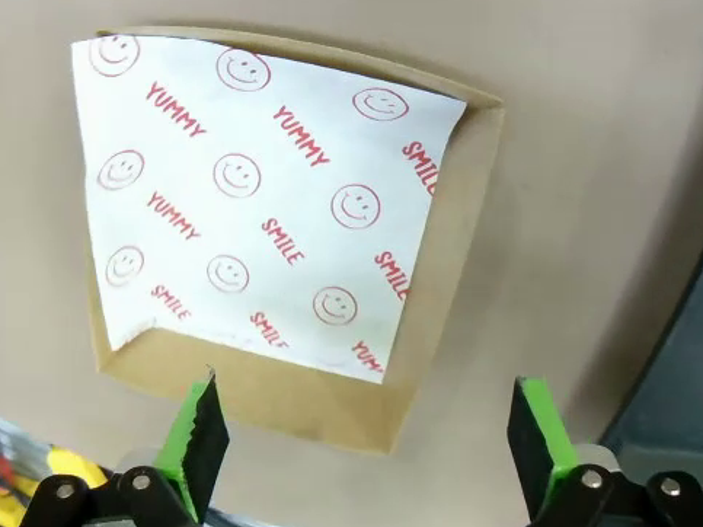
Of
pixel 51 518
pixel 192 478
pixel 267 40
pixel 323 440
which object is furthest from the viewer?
pixel 323 440

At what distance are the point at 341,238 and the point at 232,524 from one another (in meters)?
0.46

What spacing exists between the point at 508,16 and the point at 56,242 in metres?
0.21

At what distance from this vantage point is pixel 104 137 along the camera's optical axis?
159 mm

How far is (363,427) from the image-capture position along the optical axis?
0.20 m

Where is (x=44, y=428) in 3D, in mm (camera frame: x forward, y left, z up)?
(279, 190, -103)

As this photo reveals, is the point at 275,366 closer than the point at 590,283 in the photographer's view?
No

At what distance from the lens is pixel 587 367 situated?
207mm

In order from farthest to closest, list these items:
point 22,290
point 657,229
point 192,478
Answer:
point 22,290 > point 657,229 > point 192,478

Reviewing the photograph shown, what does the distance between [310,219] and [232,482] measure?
16.4 cm

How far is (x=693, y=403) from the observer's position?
0.20 m

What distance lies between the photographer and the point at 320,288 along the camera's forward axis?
0.20 metres

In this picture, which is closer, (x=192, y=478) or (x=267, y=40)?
(x=192, y=478)

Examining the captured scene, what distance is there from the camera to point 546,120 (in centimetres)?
16.6

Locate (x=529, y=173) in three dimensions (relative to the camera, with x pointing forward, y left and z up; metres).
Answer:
(0.176, -0.062, 0.031)

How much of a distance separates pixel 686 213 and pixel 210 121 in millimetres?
176

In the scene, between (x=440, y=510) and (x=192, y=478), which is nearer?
(x=192, y=478)

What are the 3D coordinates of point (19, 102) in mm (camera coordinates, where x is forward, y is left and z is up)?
(188, 142, 67)

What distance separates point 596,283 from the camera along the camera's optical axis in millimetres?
190

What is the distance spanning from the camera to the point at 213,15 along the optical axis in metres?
0.17

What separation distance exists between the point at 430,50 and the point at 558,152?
5.6 cm

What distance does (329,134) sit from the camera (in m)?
0.17

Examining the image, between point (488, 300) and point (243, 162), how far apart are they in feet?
0.34
